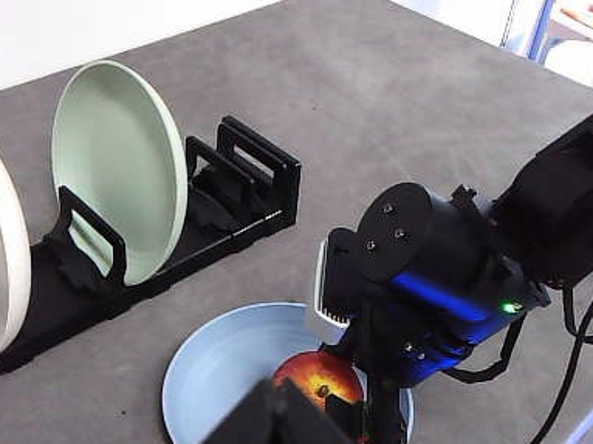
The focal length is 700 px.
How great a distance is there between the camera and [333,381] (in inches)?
18.28

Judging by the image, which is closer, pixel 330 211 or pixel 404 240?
pixel 404 240

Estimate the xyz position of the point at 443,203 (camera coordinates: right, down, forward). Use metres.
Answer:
(0.081, -0.010, 0.393)

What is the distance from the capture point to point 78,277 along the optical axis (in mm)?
633

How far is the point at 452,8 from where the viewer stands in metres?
1.576

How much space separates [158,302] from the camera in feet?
2.111

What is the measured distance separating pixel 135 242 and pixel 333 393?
26.5 centimetres

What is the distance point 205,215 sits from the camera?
716 mm

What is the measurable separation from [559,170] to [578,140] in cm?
2.0

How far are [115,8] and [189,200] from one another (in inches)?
15.06

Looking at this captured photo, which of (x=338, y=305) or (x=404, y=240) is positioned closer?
(x=404, y=240)

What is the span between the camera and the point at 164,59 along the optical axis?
996 millimetres

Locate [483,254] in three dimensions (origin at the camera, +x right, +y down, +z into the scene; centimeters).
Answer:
(10.4, 1.8, 39.4)

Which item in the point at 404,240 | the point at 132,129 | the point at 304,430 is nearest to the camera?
the point at 304,430

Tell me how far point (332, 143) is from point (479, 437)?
421 mm

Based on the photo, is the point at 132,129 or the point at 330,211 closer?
the point at 132,129

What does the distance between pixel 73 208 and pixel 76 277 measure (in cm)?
6.3

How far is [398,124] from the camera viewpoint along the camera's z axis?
2.985 ft

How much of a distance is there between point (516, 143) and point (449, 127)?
0.084 m

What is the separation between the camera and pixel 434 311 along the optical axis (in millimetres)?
410

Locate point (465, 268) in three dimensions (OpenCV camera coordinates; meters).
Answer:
(0.093, 0.026, 0.389)

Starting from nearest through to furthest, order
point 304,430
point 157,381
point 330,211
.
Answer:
point 304,430 < point 157,381 < point 330,211

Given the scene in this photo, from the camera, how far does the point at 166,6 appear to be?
3.380ft
